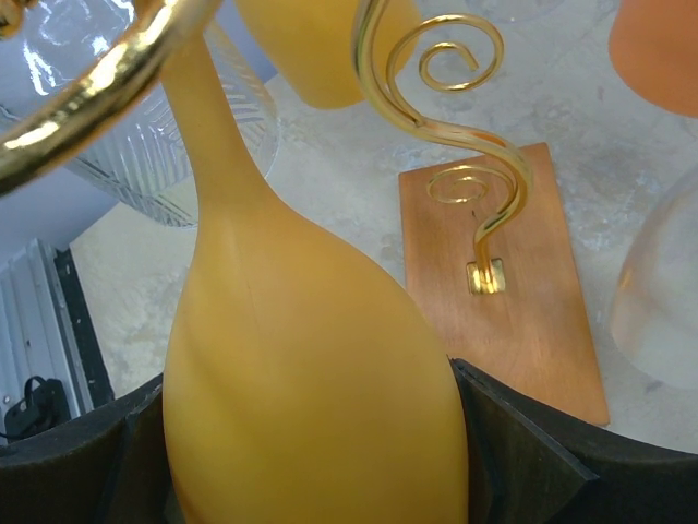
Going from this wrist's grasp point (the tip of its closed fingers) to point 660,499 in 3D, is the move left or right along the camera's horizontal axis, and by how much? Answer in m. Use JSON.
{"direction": "right", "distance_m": 0.041}

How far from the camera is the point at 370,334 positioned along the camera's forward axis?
0.281 ft

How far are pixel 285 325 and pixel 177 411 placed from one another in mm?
28

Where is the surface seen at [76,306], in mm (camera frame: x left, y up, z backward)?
(307, -50, -520)

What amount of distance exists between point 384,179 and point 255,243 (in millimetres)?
370

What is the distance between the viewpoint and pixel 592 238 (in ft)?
1.164

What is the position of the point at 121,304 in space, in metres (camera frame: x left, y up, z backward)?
(0.244, -0.045, -0.496)

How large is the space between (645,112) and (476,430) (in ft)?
1.226

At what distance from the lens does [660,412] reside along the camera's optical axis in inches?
11.75

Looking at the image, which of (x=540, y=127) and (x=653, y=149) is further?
(x=540, y=127)

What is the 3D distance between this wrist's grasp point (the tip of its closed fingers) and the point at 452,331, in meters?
0.215

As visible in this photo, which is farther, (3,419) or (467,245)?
(3,419)

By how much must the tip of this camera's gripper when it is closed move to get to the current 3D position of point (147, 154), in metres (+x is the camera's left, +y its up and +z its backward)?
(0.056, 0.071, 0.000)

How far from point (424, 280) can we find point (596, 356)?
0.126 meters

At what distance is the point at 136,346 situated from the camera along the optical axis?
1.530 feet

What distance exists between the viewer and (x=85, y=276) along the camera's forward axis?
0.533 metres

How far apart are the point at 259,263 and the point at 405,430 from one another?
4.0cm

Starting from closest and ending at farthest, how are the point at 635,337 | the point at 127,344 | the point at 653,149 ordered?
the point at 635,337 → the point at 653,149 → the point at 127,344

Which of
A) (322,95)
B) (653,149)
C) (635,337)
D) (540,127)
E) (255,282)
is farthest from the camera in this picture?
(540,127)

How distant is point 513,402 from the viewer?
101mm

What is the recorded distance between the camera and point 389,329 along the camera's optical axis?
8.9 cm

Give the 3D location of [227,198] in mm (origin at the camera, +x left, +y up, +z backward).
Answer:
(21, 11, -79)

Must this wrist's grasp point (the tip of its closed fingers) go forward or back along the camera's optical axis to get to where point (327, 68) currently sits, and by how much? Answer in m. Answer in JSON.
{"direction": "forward", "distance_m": 0.098}

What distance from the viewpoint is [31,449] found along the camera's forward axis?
0.071 metres

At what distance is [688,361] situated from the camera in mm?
304

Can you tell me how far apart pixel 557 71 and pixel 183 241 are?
0.396 meters

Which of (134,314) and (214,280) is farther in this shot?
(134,314)
